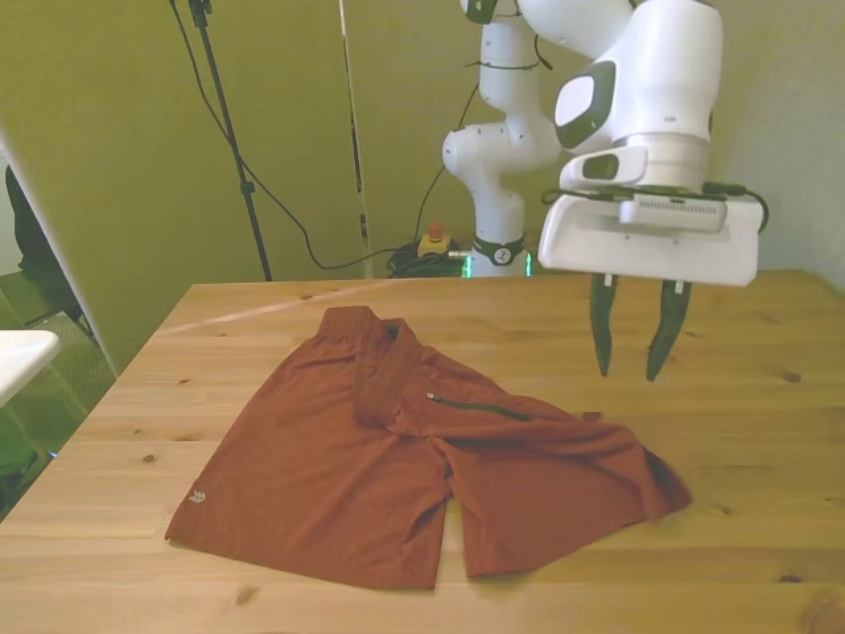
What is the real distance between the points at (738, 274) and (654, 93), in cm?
18.1
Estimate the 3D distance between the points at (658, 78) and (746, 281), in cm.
20.0
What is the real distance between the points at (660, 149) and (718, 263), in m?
0.12
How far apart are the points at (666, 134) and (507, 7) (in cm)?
47.2
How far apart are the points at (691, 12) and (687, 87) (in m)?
0.06
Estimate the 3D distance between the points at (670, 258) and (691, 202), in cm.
5.3
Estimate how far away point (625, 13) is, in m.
0.63
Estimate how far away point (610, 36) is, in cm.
64.5
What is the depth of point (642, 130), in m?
0.46
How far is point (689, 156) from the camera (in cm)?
44.9
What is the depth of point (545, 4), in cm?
64.1
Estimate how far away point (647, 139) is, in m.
0.46
